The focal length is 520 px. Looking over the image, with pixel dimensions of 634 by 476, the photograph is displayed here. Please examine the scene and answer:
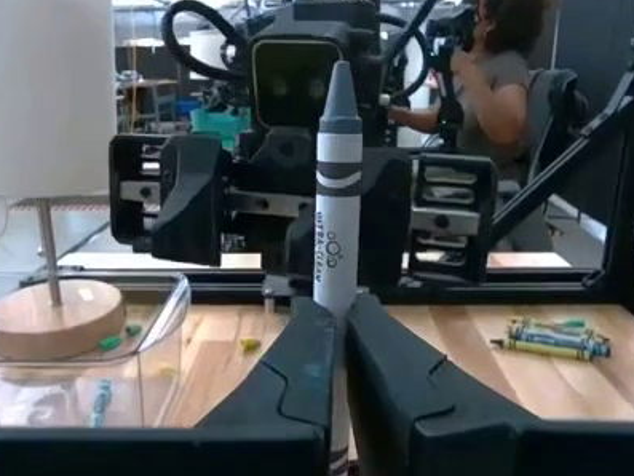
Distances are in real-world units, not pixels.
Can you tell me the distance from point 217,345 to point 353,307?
0.469 meters

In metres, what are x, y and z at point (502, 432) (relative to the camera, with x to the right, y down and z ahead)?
(0.015, 0.016, 0.044)

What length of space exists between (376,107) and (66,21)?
34.0 cm

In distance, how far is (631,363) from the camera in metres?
0.509

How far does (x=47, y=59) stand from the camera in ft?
1.437

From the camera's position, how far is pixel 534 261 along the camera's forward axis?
2.459 ft

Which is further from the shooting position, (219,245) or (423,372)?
(219,245)

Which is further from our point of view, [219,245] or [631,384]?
[631,384]

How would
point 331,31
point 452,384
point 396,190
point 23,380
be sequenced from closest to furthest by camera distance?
1. point 452,384
2. point 396,190
3. point 331,31
4. point 23,380

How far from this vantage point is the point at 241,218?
246 mm

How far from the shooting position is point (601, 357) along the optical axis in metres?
0.522

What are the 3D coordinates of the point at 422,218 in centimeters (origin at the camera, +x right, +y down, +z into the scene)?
(4.5, -0.9, 22.4)

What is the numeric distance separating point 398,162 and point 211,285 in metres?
0.485

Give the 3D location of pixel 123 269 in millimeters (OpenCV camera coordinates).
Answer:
(-271, 43, 709)

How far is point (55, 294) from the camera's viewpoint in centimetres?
55.2

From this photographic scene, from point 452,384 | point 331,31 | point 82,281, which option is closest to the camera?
point 452,384

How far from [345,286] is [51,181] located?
0.443 meters

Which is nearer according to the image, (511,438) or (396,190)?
(511,438)

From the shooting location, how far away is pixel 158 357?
15.94 inches

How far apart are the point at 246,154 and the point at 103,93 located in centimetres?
31.5

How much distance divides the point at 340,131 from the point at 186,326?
1.722 feet

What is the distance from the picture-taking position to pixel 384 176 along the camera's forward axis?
0.682ft

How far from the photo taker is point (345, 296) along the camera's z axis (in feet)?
0.329
